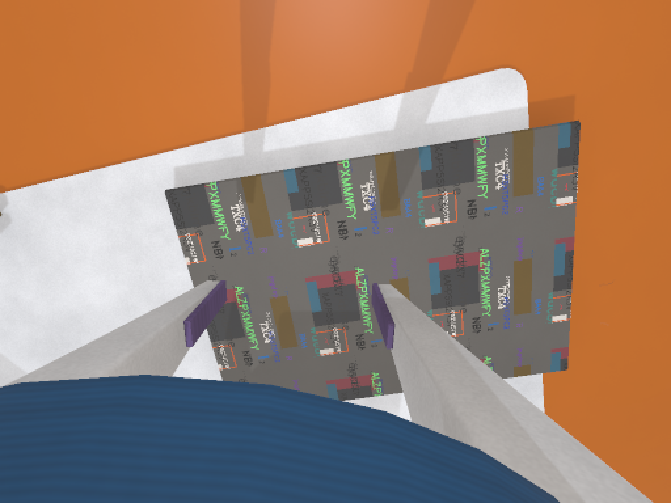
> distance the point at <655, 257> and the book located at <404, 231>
15.0 centimeters
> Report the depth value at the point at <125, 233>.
16.9 centimeters
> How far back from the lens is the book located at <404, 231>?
15.8 centimeters
